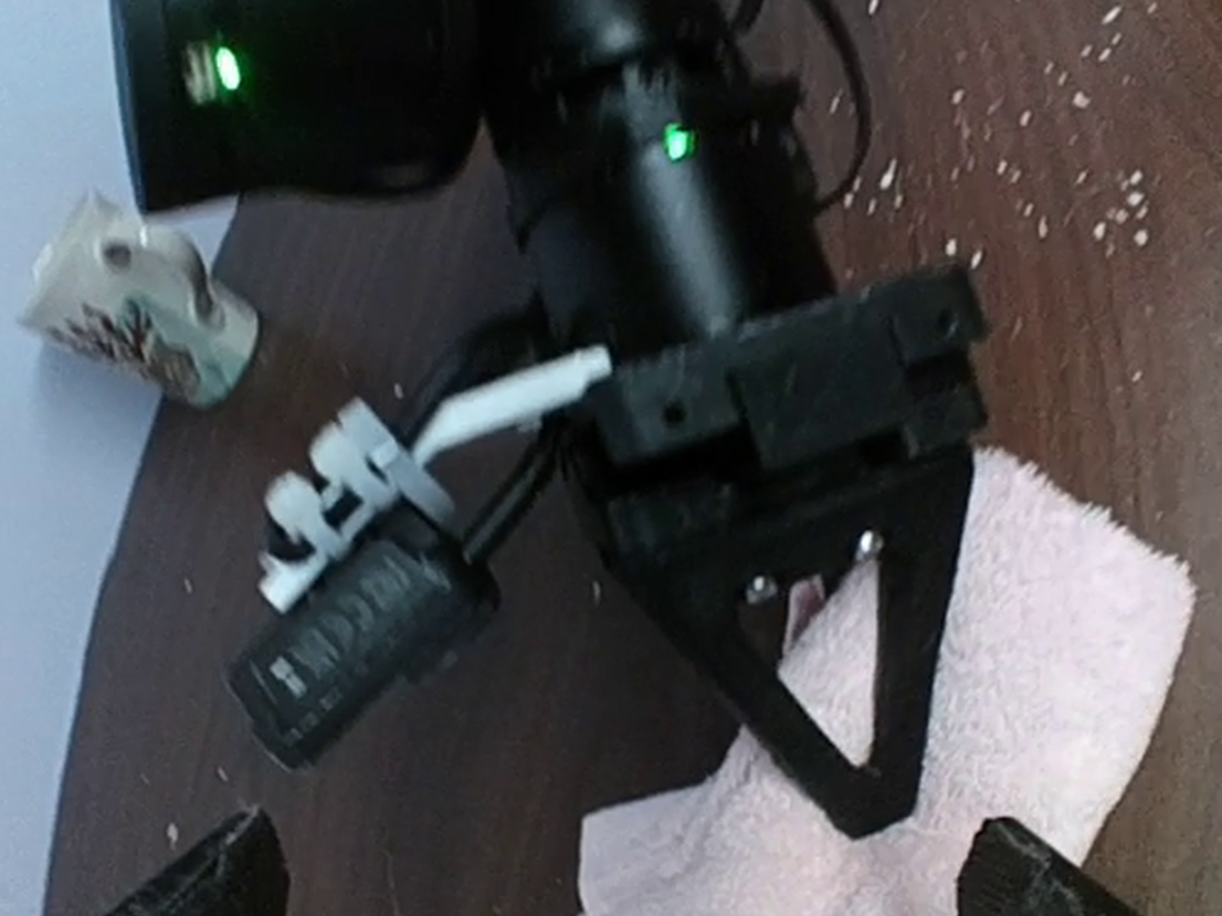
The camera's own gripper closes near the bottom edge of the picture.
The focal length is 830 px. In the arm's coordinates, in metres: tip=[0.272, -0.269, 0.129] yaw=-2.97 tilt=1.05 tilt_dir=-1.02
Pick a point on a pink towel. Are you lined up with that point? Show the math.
Pink towel: at (727, 902)
Going straight down, the gripper lands at: (850, 867)
Gap right in the image ~ -0.028 m
Gap up in the image ~ -0.006 m
Image right, in the arm's axes = (cos(yaw), sin(yaw)) = (cos(-2.97), sin(-2.97)) = (-0.985, -0.171)
Image up, in the arm's axes = (-sin(yaw), cos(yaw)) = (0.171, -0.985)
Move = gap right * image right + gap up * image up = -0.028 * (-0.985, -0.171) + (-0.006) * (0.171, -0.985) = (0.027, 0.011) m
New position = tip + move = (0.272, -0.269) + (0.027, 0.011) = (0.299, -0.258) m
Distance to move = sqrt(0.027**2 + 0.011**2) = 0.029 m
Lined up (within 0.02 m)? 0.029 >= 0.02, so no
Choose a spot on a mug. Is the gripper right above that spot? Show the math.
Mug: at (129, 297)
Going straight down, the gripper lands at: (850, 867)
Gap right in the image ~ -0.343 m
Gap up in the image ~ 0.273 m
Image right, in the arm's axes = (cos(yaw), sin(yaw)) = (cos(-2.97), sin(-2.97)) = (-0.985, -0.171)
Image up, in the arm's axes = (-sin(yaw), cos(yaw)) = (0.171, -0.985)
Move = gap right * image right + gap up * image up = -0.343 * (-0.985, -0.171) + 0.273 * (0.171, -0.985) = (0.385, -0.210) m
New position = tip + move = (0.272, -0.269) + (0.385, -0.210) = (0.657, -0.479) m
Distance to move = sqrt(0.385**2 + (-0.210)**2) = 0.439 m
Lined up (within 0.02 m)? 0.439 >= 0.02, so no
